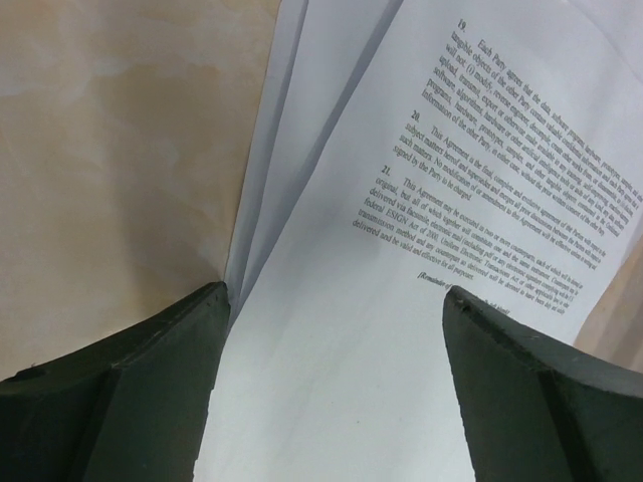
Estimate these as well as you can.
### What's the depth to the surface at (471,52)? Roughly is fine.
16 centimeters

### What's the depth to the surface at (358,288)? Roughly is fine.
18 centimeters

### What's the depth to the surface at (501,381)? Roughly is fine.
9 centimeters

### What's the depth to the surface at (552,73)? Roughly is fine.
18 centimeters

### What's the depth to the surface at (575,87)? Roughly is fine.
19 centimeters

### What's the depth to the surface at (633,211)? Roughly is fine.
24 centimeters

